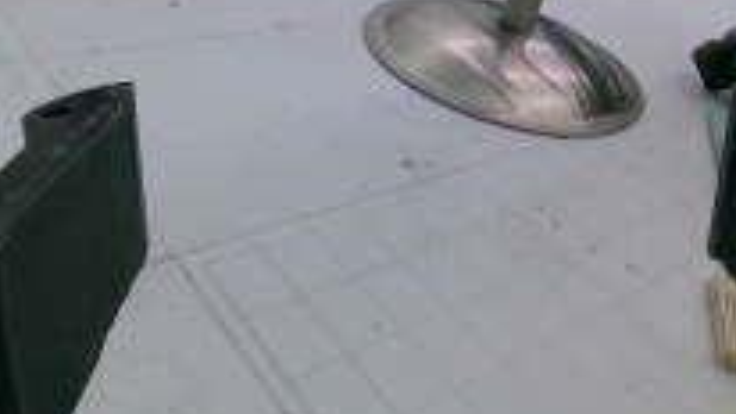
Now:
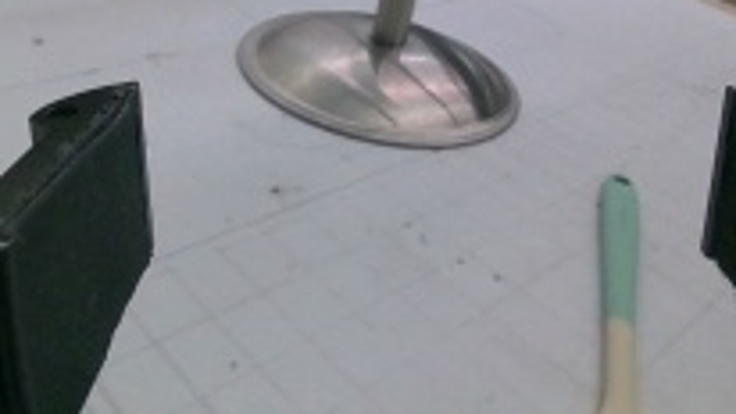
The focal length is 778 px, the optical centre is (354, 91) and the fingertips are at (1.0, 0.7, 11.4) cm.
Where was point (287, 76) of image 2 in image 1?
[413, 55]
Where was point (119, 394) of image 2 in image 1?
[270, 341]
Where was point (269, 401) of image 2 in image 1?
[414, 364]
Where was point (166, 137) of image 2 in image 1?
[301, 102]
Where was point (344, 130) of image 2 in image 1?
[471, 111]
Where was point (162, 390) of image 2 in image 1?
[310, 343]
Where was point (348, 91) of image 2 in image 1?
[473, 73]
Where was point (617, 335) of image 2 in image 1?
out of view
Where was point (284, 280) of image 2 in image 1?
[421, 249]
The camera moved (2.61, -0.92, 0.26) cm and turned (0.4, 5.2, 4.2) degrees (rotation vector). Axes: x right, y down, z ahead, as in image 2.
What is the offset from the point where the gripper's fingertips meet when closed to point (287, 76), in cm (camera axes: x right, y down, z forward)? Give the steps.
Same point in image 1: (413, 55)
Lens distortion: small
With the camera's turn undone = (413, 55) rotated by (-0.4, -5.2, -4.2) degrees = (340, 59)
Disparity in x = 340 - 287 = 53 px
Pixels from centre = 340 - 354 = -14 px
Depth = (focal length * move right - pixels from centre * move ahead) / disparity = (778 * 2.61 - (-14) * 0.26) / 53 = (2030.58 - (-3.64)) / 53 = 2034.22 / 53 = 38.4 cm
Right of the camera = (x - centre x) * depth / focal length = (287 - 354) * 38.4 / 778 = -3.3 cm
Down from the camera = (y - centre y) * depth / focal length = (76 - 91) * 38.4 / 778 = -0.7 cm
From the fingertips = (right, down, depth) - fingertips = (-3.3, -0.7, 38.4) - (1.0, 0.7, 11.4) = (-4.3, -1.4, 27.0) cm
If I closed now, would that point be between the fingertips? no
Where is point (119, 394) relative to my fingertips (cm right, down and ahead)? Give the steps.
Same point in image 1: (270, 341)
Lens distortion: small
With the camera's turn undone = (270, 341) rotated by (-0.4, -5.2, -4.2) degrees = (217, 358)
Disparity in x = 217 - 119 = 98 px
Pixels from centre = 217 - 354 = -137 px
Depth = (focal length * move right - pixels from centre * move ahead) / disparity = (778 * 2.61 - (-137) * 0.26) / 98 = (2030.58 - (-35.62)) / 98 = 2066.2 / 98 = 21.1 cm
Right of the camera = (x - centre x) * depth / focal length = (119 - 354) * 21.1 / 778 = -6.4 cm
Down from the camera = (y - centre y) * depth / focal length = (394 - 91) * 21.1 / 778 = 8.2 cm
From the fingertips = (right, down, depth) - fingertips = (-6.4, 8.2, 21.1) - (1.0, 0.7, 11.4) = (-7.4, 7.5, 9.7) cm
If I closed now, would that point be between the fingertips? no
